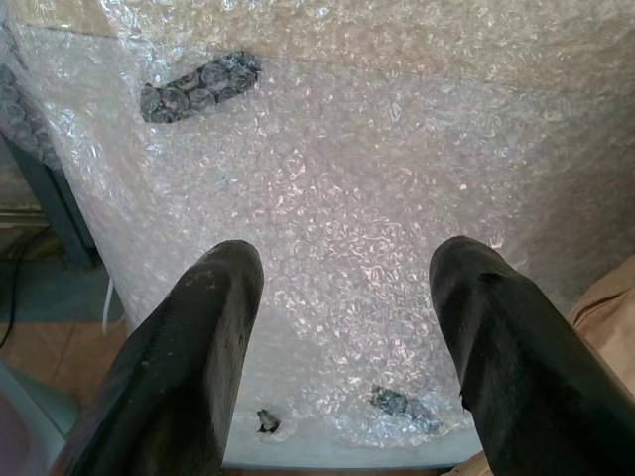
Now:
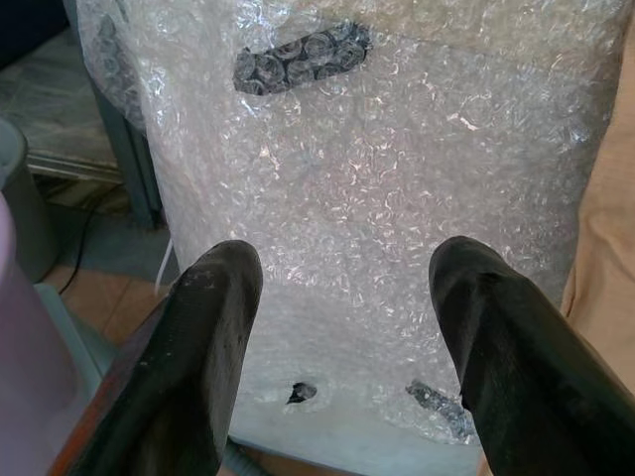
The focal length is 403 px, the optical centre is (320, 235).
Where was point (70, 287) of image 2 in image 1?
[7, 343]
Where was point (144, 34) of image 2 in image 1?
[45, 79]
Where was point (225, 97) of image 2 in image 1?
[137, 129]
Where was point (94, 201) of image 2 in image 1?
[20, 249]
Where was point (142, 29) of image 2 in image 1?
[43, 75]
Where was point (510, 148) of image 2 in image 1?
[394, 140]
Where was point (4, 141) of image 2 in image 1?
out of view
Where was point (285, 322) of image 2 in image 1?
hidden
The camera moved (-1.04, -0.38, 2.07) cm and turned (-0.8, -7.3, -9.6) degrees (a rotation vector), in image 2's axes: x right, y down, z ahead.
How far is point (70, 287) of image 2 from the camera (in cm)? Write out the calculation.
Match in image 1: (7, 343)
Lens distortion: small
Corrected for the turn = (7, 343) rotated by (0.8, 7.3, 9.6) degrees = (71, 283)
Disparity in y = 283 − 287 = -4 px, too small to triangulate
Depth by eye ≈ 91.0 cm
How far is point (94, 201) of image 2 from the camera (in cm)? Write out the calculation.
Match in image 1: (20, 249)
Lens distortion: small
Corrected for the turn = (20, 249) rotated by (0.8, 7.3, 9.6) degrees = (95, 200)
Disparity in x = 95 − 94 = 1 px, too small to triangulate
Depth by eye ≈ 105.4 cm
